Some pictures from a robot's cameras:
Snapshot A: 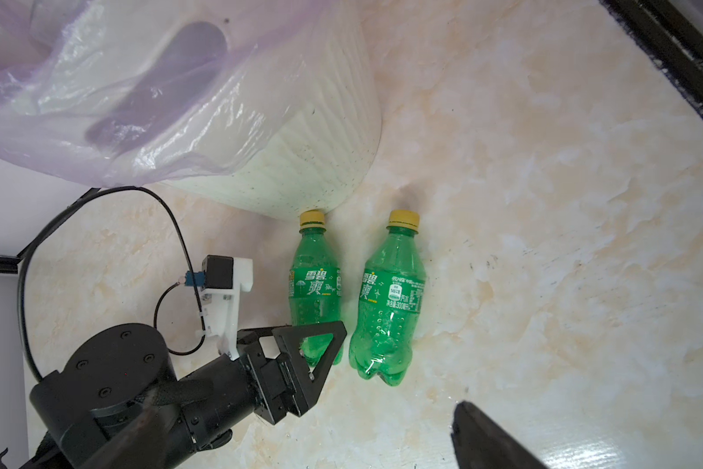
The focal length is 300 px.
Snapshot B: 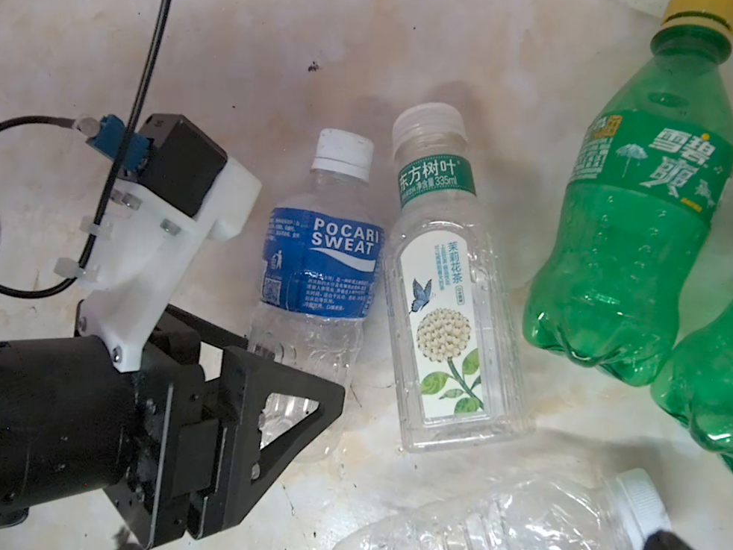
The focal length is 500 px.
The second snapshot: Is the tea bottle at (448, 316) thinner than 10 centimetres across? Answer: Yep.
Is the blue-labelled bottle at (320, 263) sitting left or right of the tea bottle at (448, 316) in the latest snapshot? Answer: Left.
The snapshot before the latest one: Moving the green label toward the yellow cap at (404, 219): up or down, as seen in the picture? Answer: Up.
